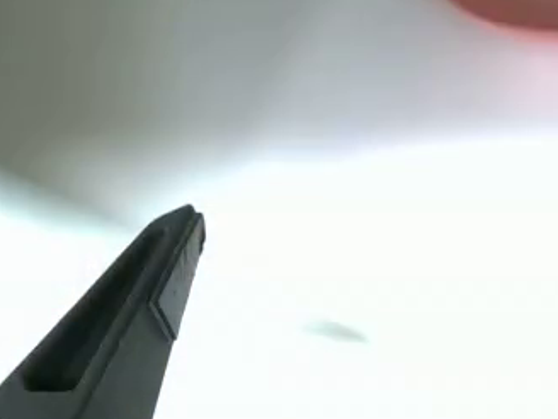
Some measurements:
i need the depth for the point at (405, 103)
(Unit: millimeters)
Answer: 254 mm.
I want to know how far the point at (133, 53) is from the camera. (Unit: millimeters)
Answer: 352 mm.
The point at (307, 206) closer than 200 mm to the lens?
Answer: No.
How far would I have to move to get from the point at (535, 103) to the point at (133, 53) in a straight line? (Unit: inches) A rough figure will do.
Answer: 9 in.
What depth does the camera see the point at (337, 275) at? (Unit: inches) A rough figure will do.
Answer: 10 in.
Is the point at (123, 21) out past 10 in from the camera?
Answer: Yes.
